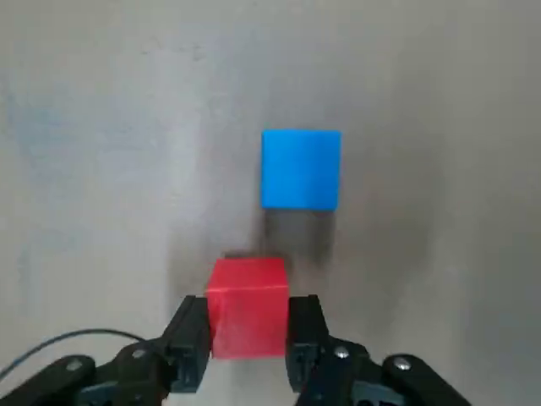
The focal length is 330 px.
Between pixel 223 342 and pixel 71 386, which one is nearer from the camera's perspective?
pixel 71 386

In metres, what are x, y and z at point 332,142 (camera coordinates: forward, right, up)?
(0.143, 0.026, 0.028)

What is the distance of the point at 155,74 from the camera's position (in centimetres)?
17.4

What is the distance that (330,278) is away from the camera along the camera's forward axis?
188mm

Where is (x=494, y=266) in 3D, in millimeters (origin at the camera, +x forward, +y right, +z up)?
(187, 127, -35)

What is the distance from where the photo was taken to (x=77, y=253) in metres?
0.19

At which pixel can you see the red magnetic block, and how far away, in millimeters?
(247, 307), 130 millimeters

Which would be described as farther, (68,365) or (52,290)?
(52,290)

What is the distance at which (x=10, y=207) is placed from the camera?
0.18m

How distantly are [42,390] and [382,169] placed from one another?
0.550 feet

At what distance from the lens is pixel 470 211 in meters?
0.18

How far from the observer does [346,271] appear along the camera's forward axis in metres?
0.19

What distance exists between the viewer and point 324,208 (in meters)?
0.15

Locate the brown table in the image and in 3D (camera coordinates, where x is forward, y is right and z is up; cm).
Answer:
(101, 127), at (17.8, -9.4, 4.3)

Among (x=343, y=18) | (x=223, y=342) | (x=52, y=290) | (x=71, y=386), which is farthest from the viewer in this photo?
(x=52, y=290)

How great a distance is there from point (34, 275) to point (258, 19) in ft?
0.63

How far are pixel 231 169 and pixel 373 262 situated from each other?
0.10m

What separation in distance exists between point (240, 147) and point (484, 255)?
152mm

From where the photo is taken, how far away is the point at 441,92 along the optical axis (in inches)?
6.88
